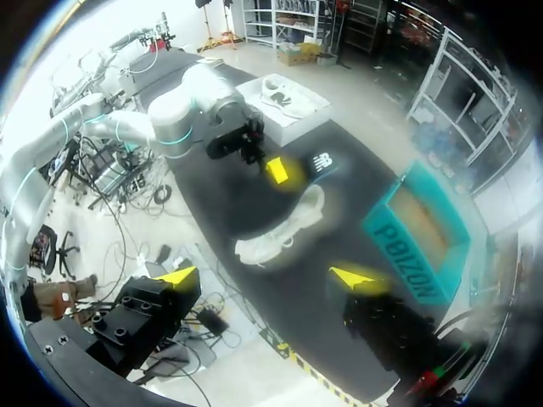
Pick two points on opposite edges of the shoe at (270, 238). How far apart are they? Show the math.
Physical span ≈ 27.6 cm
Edges: (240, 261), (324, 197)
Span in pixels = √((324 − 240)² + (261 − 197)²) = 106 px
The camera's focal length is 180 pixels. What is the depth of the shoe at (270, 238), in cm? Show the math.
Distance = focal length × physical span ÷ span in pixels = 180 × 27.6 ÷ 106 = 46.9 cm
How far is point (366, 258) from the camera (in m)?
0.474
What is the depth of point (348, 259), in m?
0.477
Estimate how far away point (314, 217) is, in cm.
50.3
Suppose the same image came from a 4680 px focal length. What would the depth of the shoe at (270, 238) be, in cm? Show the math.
Distance = focal length × physical span ÷ span in pixels = 4680 × 27.6 ÷ 106 = 1218.6 cm
